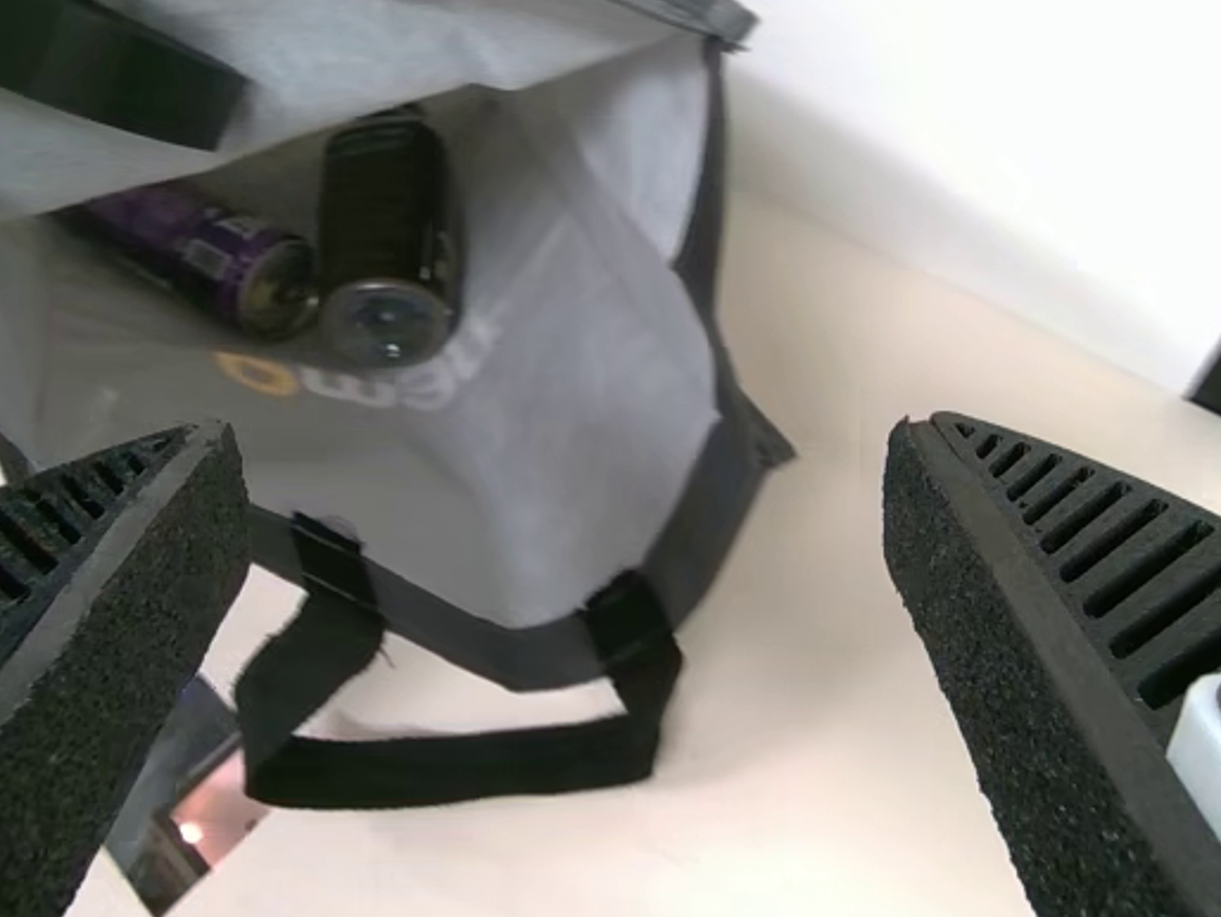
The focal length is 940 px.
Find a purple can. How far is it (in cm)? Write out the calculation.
Pixel: (233, 264)
Edge pixels: (174, 290), (217, 205)
Size in the image = √((217 - 174)² + (290 - 205)²) = 95 px
Physical size ≈ 4.6 cm
Distance from the camera = focal length · physical size / size in the image = 940 · 4.6 / 95 = 45.5 cm
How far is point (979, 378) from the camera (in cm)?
44.9
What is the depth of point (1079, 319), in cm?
44.6
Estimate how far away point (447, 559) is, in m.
0.343
